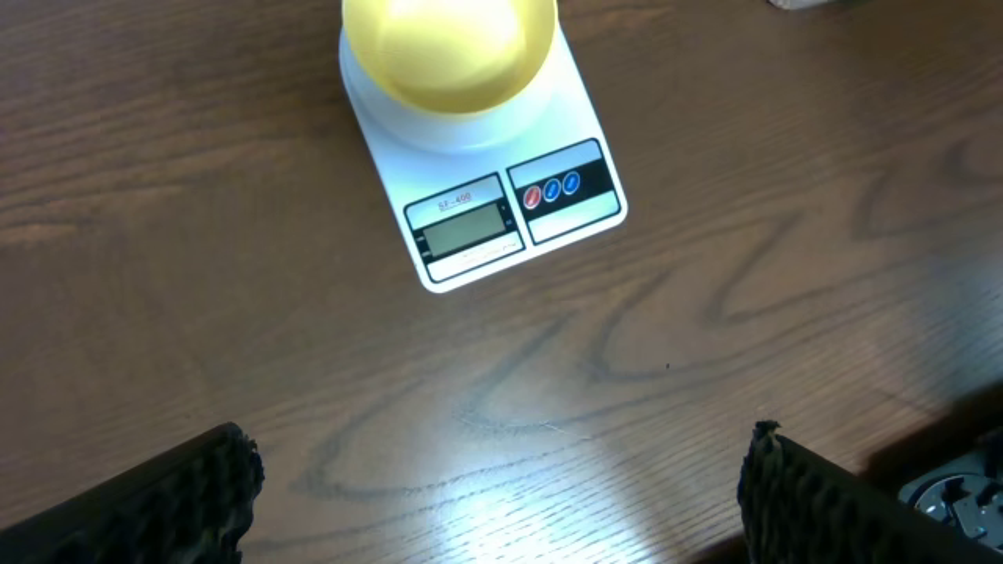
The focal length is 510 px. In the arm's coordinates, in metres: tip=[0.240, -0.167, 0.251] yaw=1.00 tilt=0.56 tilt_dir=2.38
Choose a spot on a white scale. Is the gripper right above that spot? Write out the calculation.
White scale: pixel (510, 220)
Going straight down, the gripper lands at: (459, 364)
Offset right in the image ≈ 0.031 m
Offset up in the image ≈ 0.097 m
Image right, in the arm's axes = (cos(yaw), sin(yaw)) = (cos(1.00), sin(1.00)) = (0.540, 0.841)
Image up, in the arm's axes = (-sin(yaw), cos(yaw)) = (-0.841, 0.540)
Move = offset right · image right + offset up · image up = 0.031 · (0.540, 0.841) + 0.097 · (-0.841, 0.540) = (-0.065, 0.078) m
Goal = tip + move = (0.240, -0.167) + (-0.065, 0.078) = (0.175, -0.089) m
Distance to move = √((-0.065)² + 0.078²) = 0.102 m
Lined up (within 0.02 m)? 0.102 ≥ 0.02, so no
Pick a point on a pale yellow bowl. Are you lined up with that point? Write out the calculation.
Pale yellow bowl: pixel (450, 46)
Going straight down, the gripper lands at: (459, 364)
Offset right in the image ≈ -0.011 m
Offset up in the image ≈ 0.203 m
Image right, in the arm's axes = (cos(yaw), sin(yaw)) = (cos(1.00), sin(1.00)) = (0.540, 0.841)
Image up, in the arm's axes = (-sin(yaw), cos(yaw)) = (-0.841, 0.540)
Move = offset right · image right + offset up · image up = -0.011 · (0.540, 0.841) + 0.203 · (-0.841, 0.540) = (-0.177, 0.100) m
Goal = tip + move = (0.240, -0.167) + (-0.177, 0.100) = (0.063, -0.067) m
Distance to move = √((-0.177)² + 0.100²) = 0.203 m
Lined up (within 0.02 m)? 0.203 ≥ 0.02, so no
